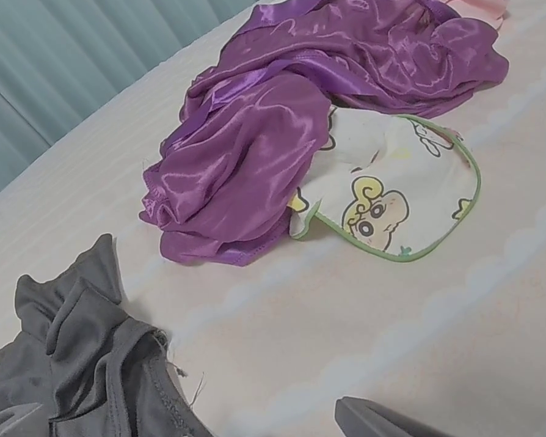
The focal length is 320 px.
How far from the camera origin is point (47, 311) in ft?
0.78

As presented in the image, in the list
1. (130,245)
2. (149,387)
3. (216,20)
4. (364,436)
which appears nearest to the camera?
(364,436)

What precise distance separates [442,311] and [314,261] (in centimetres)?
7.7

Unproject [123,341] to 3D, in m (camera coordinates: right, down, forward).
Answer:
(-0.089, 0.076, 0.169)

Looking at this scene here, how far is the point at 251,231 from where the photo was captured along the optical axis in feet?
0.62

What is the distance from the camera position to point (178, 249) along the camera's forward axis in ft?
0.71

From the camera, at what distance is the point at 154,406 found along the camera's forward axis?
0.482ft

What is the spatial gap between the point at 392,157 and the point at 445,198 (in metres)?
0.04

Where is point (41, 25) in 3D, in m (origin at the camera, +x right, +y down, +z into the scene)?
(-0.904, -0.855, 0.988)

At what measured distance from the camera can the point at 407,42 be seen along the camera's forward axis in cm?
24.5

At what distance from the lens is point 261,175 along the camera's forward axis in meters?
0.18

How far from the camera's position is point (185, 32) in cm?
128.9

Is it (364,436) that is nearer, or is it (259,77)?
(364,436)

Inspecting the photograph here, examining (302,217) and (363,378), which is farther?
(302,217)

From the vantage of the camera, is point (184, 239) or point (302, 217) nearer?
point (302, 217)

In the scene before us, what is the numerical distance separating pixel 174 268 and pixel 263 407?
13.1cm

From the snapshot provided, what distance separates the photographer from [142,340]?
17.6 centimetres

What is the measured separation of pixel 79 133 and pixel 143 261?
2.723ft

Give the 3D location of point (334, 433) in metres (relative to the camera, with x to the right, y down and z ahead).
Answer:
(0.031, 0.091, 0.122)

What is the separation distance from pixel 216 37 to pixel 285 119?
83.8 centimetres

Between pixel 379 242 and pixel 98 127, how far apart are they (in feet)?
2.72

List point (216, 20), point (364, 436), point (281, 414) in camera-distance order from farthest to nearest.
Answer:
1. point (216, 20)
2. point (281, 414)
3. point (364, 436)

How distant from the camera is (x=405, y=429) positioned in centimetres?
7.2
